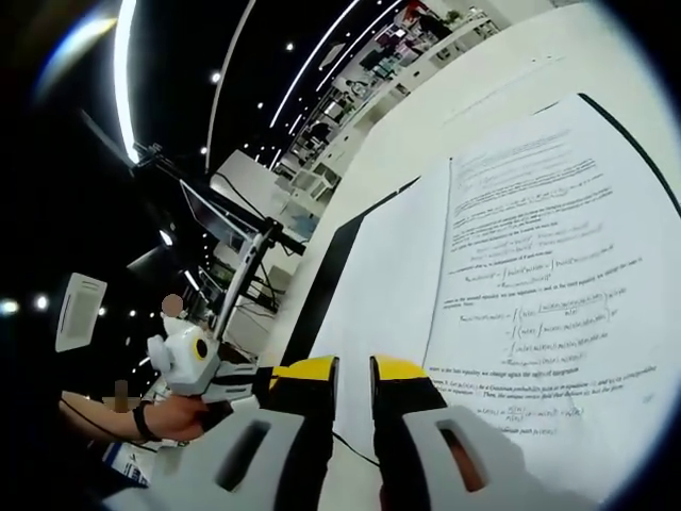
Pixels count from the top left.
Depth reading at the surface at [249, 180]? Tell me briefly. 4187 millimeters.
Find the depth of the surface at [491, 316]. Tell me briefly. 108 millimeters from the camera.
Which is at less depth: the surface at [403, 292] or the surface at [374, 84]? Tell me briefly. Going with the surface at [403, 292].
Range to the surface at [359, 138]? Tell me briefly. Maybe 2282 millimeters.
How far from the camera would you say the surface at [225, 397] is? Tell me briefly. Around 185 millimeters.
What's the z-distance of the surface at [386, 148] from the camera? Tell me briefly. 524 millimeters.
